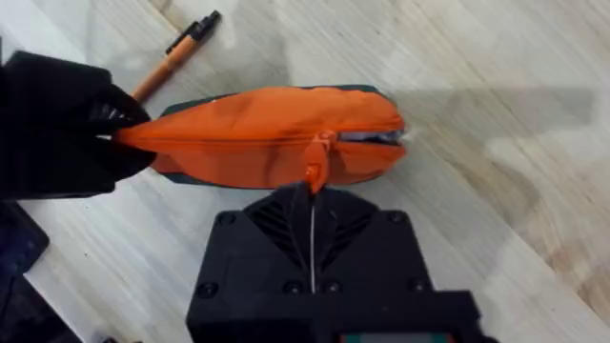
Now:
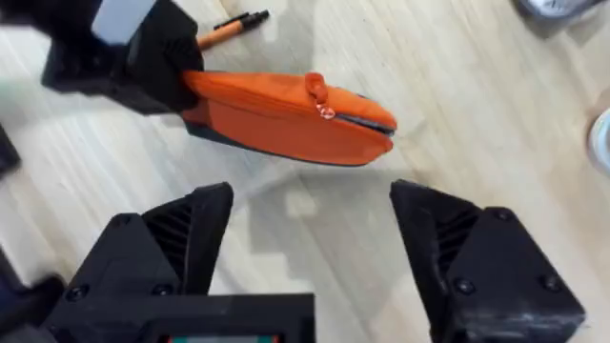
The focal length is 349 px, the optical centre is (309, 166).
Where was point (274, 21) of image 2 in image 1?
[229, 20]
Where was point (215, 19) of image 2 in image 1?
[165, 41]
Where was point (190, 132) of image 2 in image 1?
[174, 182]
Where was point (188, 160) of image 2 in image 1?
[186, 207]
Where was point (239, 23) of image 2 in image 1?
[189, 38]
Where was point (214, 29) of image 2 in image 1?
[167, 53]
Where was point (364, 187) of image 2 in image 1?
[390, 198]
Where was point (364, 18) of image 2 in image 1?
out of view
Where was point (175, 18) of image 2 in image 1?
[69, 84]
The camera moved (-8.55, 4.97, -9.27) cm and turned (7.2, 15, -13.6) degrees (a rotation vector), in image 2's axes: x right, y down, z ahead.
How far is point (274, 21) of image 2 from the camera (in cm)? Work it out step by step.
Same point in image 1: (229, 20)
Lens distortion: small
Without the rotation = (229, 20) rotated by (-7.2, -15, 13.6) degrees = (166, 33)
Disparity in x = 166 - 274 = -108 px
Pixels from centre = 166 - 309 = -143 px
Depth = (focal length * move right - pixels from centre * move ahead) / disparity = (349 * (-8.55) - (-143) * (-9.27)) / (-108) = (-2983.95 - 1325.61) / (-108) = -4309.56 / (-108) = 39.9 cm
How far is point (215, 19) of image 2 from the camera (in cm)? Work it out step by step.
Same point in image 1: (165, 41)
Lens distortion: small
Without the rotation = (165, 41) rotated by (-7.2, -15, 13.6) degrees = (87, 30)
Disparity in x = 87 - 215 = -128 px
Pixels from centre = 87 - 309 = -222 px
Depth = (focal length * move right - pixels from centre * move ahead) / disparity = (349 * (-8.55) - (-222) * (-9.27)) / (-128) = (-2983.95 - 2057.94) / (-128) = -5041.89 / (-128) = 39.4 cm
